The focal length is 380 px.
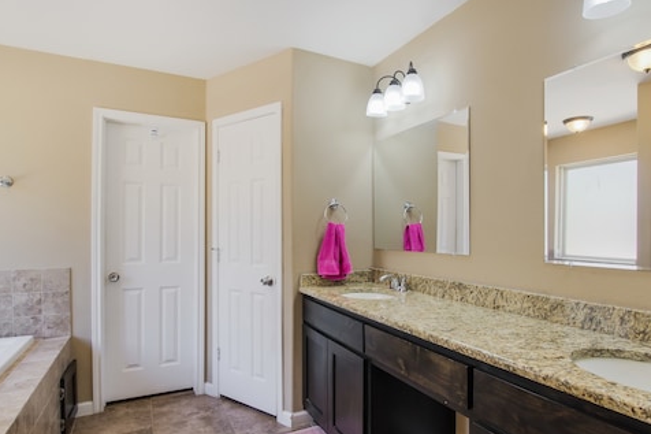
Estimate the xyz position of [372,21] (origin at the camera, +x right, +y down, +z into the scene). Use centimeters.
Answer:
(28, -111, 216)

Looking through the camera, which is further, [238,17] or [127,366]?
[127,366]

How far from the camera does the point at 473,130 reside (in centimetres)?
188

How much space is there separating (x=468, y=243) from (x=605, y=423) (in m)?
1.14

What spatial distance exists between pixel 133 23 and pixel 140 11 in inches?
6.1

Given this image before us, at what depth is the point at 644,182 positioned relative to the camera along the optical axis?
1.22 meters

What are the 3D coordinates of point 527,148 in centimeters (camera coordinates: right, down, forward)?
(89, -30, 161)

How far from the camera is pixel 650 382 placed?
103 centimetres

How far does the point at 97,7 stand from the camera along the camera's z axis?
2.10 meters

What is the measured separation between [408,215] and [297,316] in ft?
3.21

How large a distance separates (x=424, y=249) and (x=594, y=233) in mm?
968

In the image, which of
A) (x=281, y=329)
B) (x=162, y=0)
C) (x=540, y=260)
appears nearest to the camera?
(x=540, y=260)

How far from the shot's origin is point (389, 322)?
1.56 metres

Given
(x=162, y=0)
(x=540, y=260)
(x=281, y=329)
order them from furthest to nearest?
(x=281, y=329) > (x=162, y=0) > (x=540, y=260)

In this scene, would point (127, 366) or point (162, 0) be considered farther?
point (127, 366)

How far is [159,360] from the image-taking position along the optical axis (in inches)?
114

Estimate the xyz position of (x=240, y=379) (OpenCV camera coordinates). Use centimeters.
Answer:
(-61, 118, 272)

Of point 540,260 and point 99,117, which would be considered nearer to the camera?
point 540,260

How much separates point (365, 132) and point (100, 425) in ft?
8.60

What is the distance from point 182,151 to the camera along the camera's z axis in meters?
3.01

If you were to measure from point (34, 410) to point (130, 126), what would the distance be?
6.25 ft

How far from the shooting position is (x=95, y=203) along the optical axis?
8.80 feet

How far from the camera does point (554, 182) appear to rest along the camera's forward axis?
1.51 m
